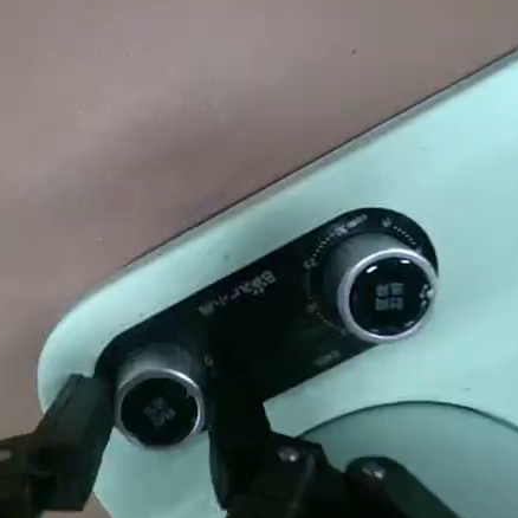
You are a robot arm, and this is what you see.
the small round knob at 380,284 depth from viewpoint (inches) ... 6
